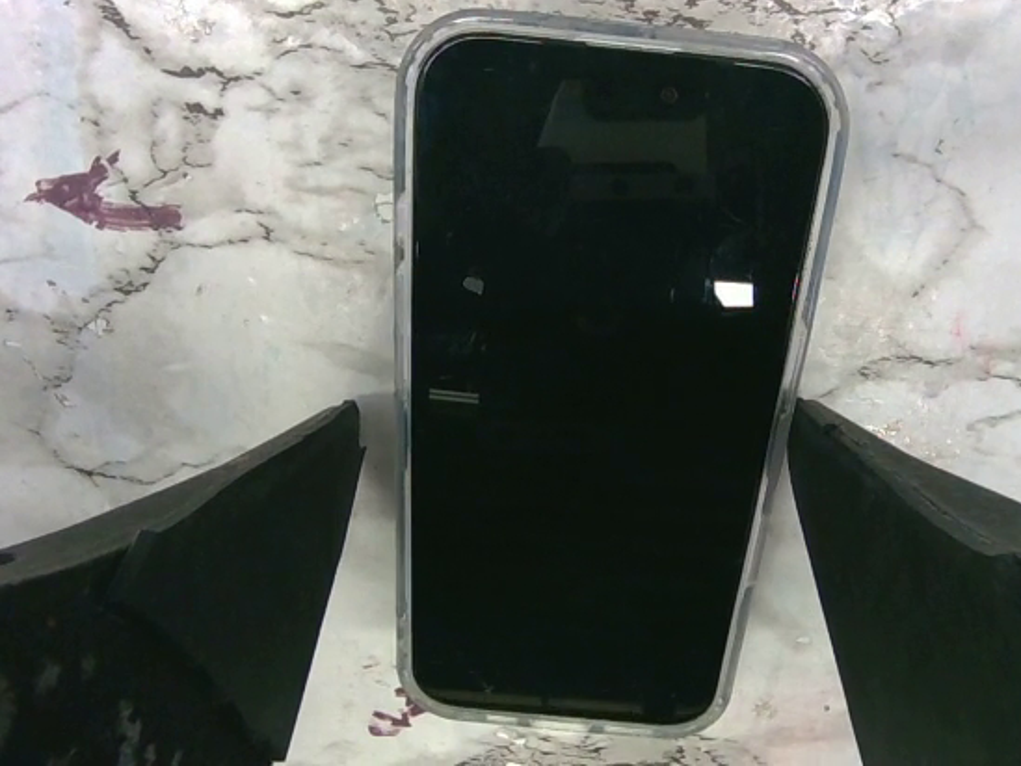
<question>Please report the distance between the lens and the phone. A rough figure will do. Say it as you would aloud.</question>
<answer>Thirteen centimetres</answer>
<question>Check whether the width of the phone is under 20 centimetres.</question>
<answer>Yes</answer>
